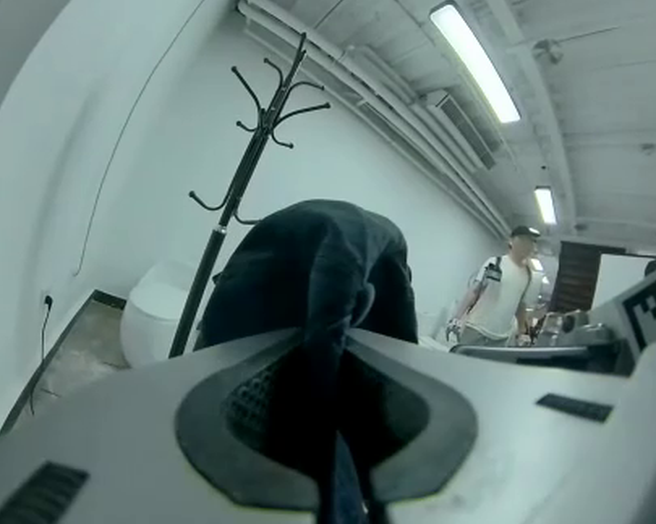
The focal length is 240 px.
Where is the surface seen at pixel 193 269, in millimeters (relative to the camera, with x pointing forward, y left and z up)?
(1591, 932, -80)

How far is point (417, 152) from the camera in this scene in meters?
2.85

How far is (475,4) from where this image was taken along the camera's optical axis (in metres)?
0.93

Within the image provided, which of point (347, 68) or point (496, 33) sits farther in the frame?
point (347, 68)

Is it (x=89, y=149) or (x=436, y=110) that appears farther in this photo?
(x=436, y=110)

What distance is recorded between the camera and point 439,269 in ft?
12.56

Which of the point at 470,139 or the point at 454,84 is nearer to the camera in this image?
the point at 454,84

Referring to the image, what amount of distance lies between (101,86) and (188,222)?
135.7cm

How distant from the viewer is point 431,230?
346.5 cm

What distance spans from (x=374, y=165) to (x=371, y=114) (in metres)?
0.59

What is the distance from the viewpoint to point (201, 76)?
145.3 cm

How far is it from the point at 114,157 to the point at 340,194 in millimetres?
1986

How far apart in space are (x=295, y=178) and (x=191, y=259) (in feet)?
3.79

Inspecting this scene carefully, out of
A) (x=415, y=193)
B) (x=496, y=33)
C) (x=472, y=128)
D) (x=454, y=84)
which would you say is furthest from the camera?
(x=415, y=193)

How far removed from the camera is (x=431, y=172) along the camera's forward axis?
10.118 feet

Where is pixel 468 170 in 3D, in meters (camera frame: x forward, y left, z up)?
(2.901, -1.929, 1.156)

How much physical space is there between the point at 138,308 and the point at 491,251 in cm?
601.4

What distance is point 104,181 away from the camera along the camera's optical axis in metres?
0.91

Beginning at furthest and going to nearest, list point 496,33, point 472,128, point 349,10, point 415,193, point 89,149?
point 415,193 > point 472,128 > point 349,10 > point 496,33 > point 89,149

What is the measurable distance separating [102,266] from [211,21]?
202.7 cm

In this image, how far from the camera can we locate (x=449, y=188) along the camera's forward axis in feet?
11.17

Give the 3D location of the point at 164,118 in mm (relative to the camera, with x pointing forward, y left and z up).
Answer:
(1418, 1264, 1043)

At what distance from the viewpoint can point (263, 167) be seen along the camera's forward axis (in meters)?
1.95
